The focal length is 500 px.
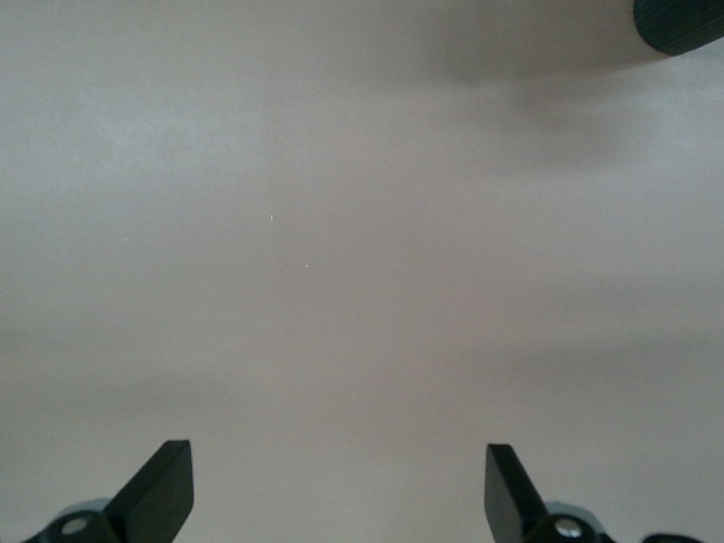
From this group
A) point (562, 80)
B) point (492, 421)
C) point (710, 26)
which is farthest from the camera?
point (492, 421)

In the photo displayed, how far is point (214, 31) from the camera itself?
1.783 feet

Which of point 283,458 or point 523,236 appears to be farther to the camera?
point 283,458

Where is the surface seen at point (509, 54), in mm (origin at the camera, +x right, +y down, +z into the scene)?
(159, -234, 532)

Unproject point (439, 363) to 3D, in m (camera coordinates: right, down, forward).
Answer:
(0.092, 0.109, 0.591)

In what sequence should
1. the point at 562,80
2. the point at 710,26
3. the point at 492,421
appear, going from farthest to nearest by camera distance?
the point at 492,421
the point at 562,80
the point at 710,26

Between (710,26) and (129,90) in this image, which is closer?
(710,26)

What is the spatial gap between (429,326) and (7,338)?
0.510m

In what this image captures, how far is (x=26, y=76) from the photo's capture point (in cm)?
56.1

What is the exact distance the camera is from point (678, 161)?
1.772 feet

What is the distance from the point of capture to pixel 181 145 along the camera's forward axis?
1.854 feet

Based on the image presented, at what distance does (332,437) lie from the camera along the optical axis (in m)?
0.613

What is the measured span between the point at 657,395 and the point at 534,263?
0.731 ft

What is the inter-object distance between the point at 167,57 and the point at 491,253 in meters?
0.419

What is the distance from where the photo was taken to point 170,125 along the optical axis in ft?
1.845

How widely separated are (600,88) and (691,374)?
13.85 inches

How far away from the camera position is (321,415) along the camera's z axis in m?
0.609

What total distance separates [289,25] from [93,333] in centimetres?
42.4

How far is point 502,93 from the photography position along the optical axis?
53.8 centimetres

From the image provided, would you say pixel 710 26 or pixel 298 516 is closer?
pixel 710 26

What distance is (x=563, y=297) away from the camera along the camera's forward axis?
57.1cm

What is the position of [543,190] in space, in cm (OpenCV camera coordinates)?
(20.4, -9.1, 55.3)
